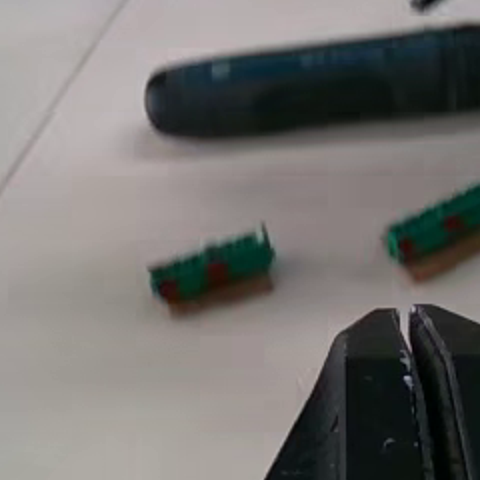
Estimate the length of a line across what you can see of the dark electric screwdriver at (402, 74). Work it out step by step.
Real size: about 3.6 cm
Endpoints: (397, 37), (408, 116)
Size in pixels = sqrt((408 - 397)^2 + (116 - 37)^2) = 80 px
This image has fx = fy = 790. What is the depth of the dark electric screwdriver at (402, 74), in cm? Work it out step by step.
Depth = focal length * real size / size in pixels = 790 * 3.6 / 80 = 35.5 cm
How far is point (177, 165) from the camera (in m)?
0.374
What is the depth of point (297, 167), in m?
0.360
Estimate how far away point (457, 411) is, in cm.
7.0
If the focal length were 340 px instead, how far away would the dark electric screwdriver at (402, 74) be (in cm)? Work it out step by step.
Depth = focal length * real size / size in pixels = 340 * 3.6 / 80 = 15.3 cm
